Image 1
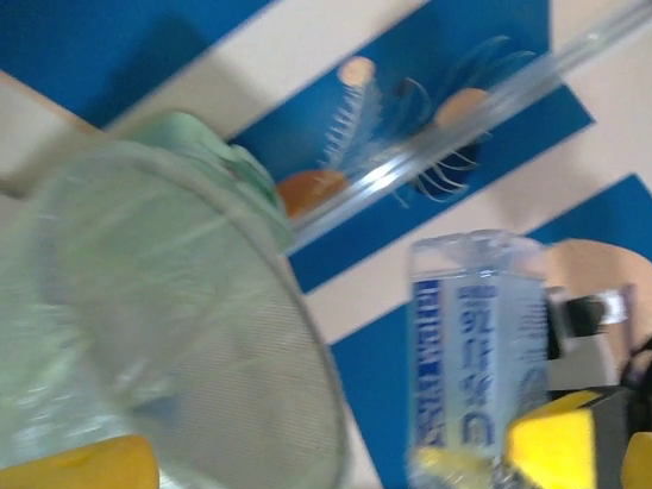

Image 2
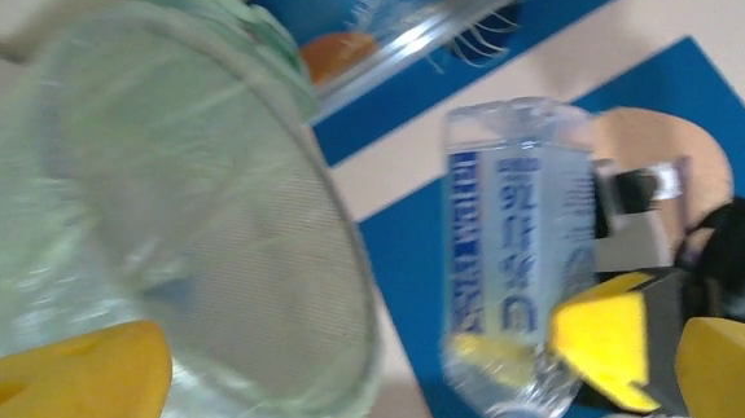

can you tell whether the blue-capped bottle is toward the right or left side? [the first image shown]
Right
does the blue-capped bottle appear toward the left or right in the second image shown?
Right
